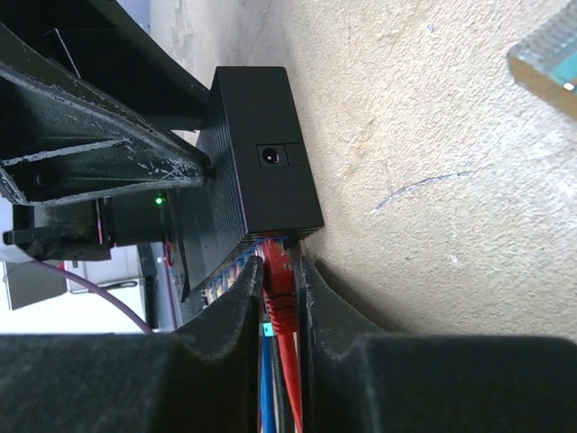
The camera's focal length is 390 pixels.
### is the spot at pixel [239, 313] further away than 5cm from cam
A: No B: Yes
B

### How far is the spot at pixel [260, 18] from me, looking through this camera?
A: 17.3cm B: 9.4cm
A

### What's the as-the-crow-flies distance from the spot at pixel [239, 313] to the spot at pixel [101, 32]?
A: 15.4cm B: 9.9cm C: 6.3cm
A

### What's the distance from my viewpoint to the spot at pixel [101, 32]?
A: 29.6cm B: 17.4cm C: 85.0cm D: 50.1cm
B

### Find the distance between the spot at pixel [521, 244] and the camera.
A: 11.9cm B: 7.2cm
B

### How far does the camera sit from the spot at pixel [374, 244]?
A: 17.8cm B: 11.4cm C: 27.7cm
B

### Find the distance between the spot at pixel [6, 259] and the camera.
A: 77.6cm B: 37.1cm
B

